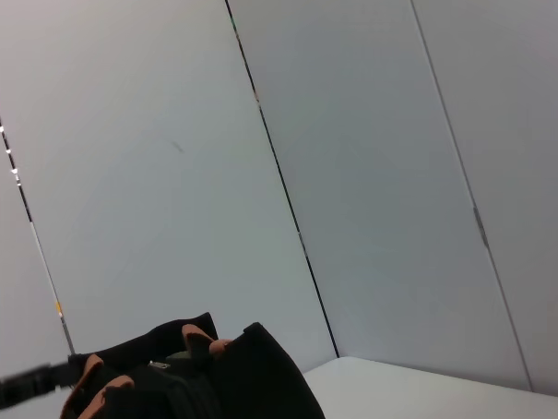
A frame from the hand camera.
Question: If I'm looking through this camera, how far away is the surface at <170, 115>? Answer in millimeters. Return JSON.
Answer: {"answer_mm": 875}

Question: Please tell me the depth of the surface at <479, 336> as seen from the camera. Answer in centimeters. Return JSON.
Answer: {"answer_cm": 64.7}

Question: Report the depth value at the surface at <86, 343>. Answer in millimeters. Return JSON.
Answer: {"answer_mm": 786}

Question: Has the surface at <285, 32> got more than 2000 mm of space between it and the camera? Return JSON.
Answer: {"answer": false}

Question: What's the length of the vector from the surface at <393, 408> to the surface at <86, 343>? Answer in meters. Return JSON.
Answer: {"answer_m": 0.425}

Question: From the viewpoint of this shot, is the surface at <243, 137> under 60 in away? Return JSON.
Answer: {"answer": true}

